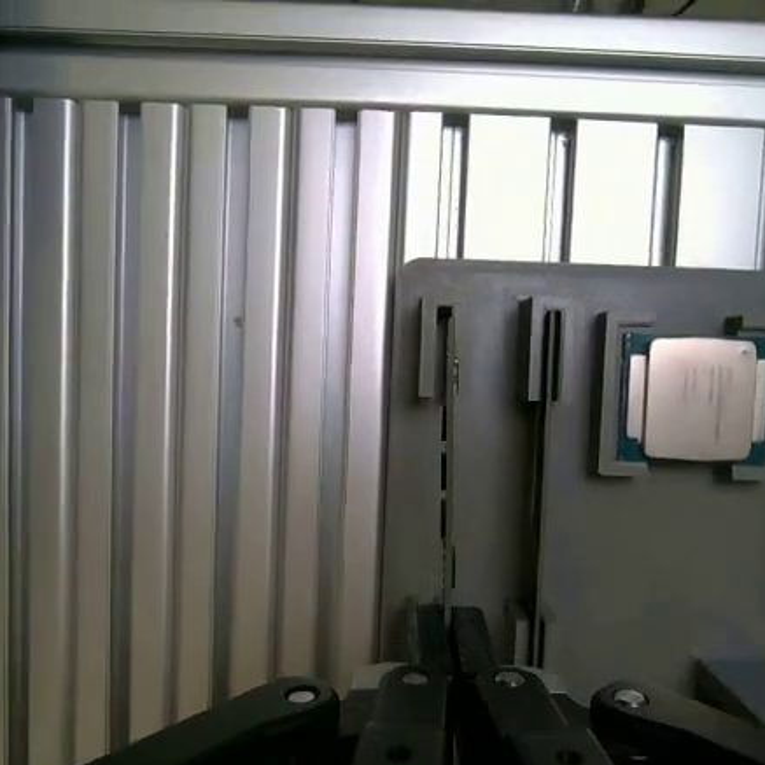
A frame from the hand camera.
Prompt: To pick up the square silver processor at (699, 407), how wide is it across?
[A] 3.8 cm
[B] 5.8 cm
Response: [A] 3.8 cm

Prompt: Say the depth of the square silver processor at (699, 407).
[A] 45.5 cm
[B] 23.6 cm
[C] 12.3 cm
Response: [B] 23.6 cm

